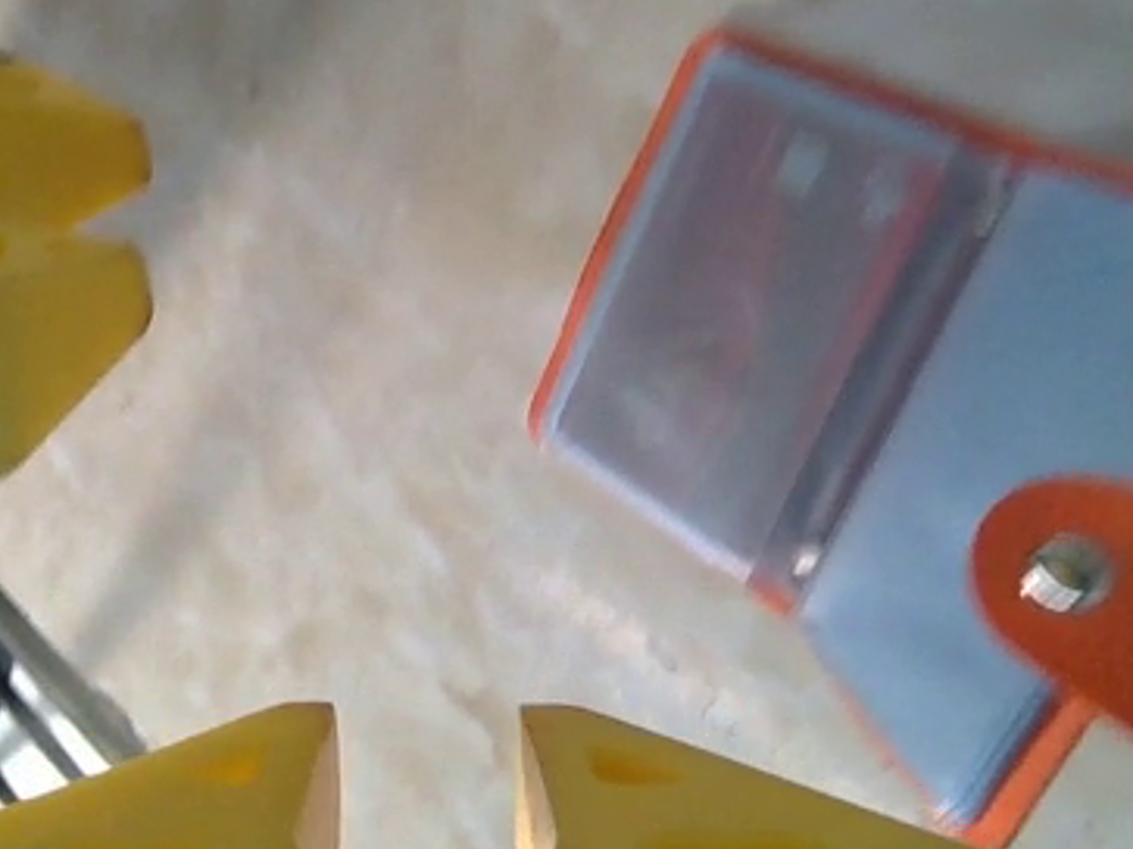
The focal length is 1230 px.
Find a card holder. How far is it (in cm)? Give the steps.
Pixel: (931, 366)
Edge pixels: (823, 657), (1024, 139)
Size in the image = sqrt((1024 - 823)^2 + (657 - 139)^2) = 556 px
Physical size: about 10.2 cm
Depth = focal length * physical size / size in the image = 1230 * 10.2 / 556 = 22.6 cm
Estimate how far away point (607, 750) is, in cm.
8.1
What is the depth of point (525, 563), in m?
0.29
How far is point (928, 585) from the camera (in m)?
0.21
